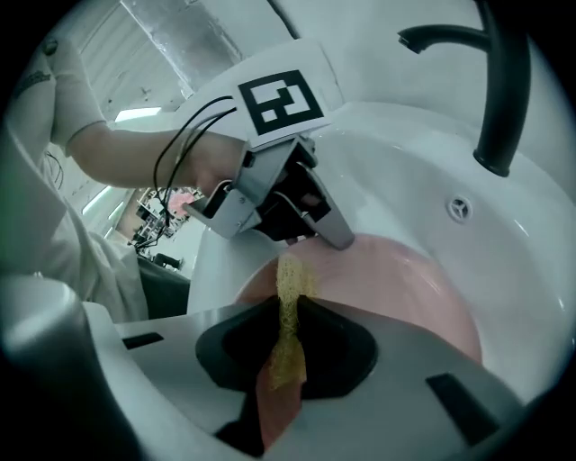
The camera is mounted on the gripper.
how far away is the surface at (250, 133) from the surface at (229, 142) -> 3.9cm
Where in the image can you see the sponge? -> (290, 289)
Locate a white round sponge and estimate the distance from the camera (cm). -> No white round sponge in view
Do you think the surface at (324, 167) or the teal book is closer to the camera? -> No teal book visible
